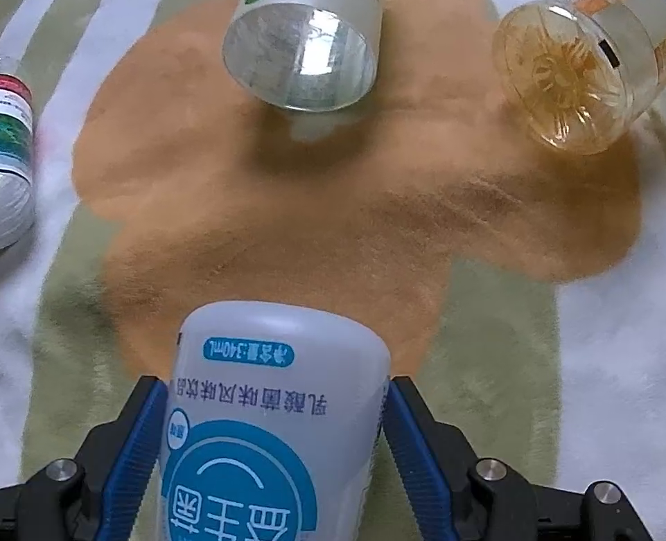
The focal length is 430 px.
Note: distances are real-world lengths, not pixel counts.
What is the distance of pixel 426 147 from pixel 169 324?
12.1cm

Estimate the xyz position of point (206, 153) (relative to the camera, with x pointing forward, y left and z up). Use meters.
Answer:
(0.178, 0.055, 0.052)

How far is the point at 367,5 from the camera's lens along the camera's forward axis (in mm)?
149

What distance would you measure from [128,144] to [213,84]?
0.05 meters

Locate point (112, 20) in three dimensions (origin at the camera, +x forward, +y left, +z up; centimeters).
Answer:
(23.4, 14.9, 18.0)

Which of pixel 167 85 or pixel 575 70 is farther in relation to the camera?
pixel 167 85

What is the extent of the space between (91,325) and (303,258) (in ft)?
0.31

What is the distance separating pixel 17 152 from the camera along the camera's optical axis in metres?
0.16

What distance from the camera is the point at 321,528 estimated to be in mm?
83

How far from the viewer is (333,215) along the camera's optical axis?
15.8 cm

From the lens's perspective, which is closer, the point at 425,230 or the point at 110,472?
the point at 110,472

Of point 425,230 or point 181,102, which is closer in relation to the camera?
point 425,230

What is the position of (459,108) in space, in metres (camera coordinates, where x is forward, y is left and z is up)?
(0.163, -0.054, 0.067)

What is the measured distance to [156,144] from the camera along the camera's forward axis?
0.19 m

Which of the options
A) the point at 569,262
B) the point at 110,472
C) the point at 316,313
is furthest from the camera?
the point at 569,262

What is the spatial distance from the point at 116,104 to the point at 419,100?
161mm

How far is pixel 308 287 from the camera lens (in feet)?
0.49

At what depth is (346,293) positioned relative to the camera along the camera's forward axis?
0.483 feet

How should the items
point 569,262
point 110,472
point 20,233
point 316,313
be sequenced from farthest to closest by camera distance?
1. point 20,233
2. point 569,262
3. point 316,313
4. point 110,472

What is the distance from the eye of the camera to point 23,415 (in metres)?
0.15

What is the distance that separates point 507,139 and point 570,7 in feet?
0.20

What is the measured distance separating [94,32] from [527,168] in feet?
0.94

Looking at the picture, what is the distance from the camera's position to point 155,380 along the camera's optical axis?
97 mm
